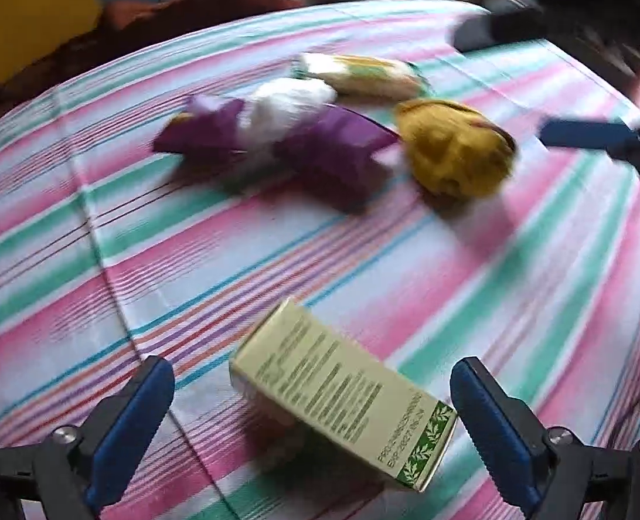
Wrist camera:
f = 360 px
[request] How far from the camera would you say point [486, 46] is?
[reply] About 0.109 m
[request] How far from the camera would you say point [92, 127] is?
[reply] About 0.221 m
[request] How far from the camera would you say point [27, 94] is?
[reply] About 0.381 m
[request] How far from the camera would you say point [432, 284] is?
[reply] About 0.172 m
